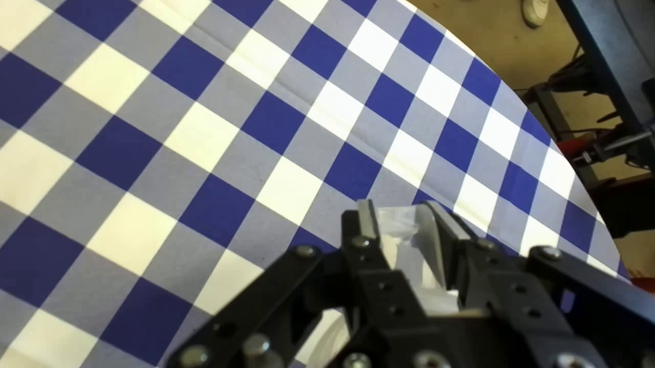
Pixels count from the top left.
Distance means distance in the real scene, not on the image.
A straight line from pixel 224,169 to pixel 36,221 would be 125 millimeters long.
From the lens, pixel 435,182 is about 350 millimeters away.
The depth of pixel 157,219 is 268 millimeters.
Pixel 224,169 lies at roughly 292 millimeters from the camera.
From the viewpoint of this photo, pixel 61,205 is 252 millimeters away.
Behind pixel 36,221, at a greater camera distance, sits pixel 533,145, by 158 millimeters.
